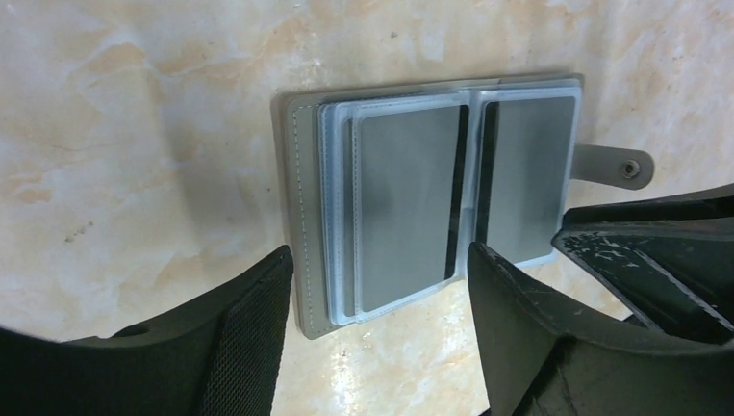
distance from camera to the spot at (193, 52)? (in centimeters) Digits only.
12.7

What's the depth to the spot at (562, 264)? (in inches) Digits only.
10.9

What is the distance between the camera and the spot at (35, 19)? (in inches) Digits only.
4.2

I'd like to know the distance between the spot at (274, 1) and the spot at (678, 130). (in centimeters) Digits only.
30.9

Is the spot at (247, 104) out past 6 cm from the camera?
yep

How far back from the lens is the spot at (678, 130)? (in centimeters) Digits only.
29.7

